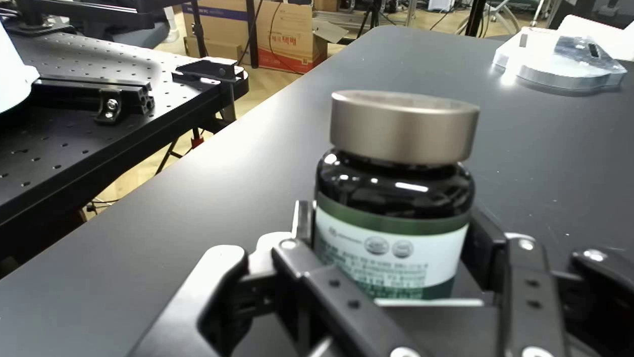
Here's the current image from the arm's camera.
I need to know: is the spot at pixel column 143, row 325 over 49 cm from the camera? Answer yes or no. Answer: No
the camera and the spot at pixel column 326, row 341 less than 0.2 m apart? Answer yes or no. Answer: Yes
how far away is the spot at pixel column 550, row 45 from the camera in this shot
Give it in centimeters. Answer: Approx. 68.5 cm
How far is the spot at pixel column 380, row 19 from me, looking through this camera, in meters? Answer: Approx. 4.051 m
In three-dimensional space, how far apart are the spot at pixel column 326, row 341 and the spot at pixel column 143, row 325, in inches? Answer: Approx. 7.5 in
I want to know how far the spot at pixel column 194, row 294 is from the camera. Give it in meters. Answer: Approx. 0.096 m
